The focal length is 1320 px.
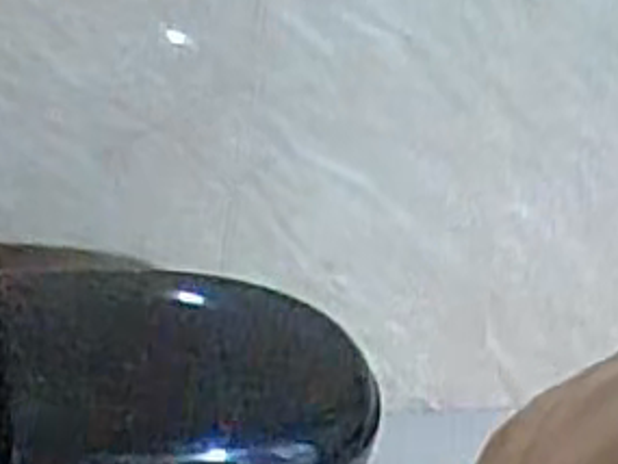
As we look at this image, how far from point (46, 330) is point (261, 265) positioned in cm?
53.4

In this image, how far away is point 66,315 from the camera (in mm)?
1357

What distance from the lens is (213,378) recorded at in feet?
4.50

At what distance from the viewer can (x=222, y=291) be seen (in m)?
1.46

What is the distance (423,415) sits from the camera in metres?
2.03

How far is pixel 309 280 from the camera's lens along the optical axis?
5.966 ft

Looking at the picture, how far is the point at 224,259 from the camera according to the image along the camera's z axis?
1.89 m

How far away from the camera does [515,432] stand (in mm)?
358

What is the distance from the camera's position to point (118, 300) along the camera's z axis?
4.565ft

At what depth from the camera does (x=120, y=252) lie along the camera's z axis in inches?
71.20

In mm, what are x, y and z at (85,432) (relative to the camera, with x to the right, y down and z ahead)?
(-221, 198, 1291)

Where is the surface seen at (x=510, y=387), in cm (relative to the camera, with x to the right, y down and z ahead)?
(31.8, 24.7, 212.5)

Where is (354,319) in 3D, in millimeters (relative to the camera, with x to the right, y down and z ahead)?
(64, 126, 1905)
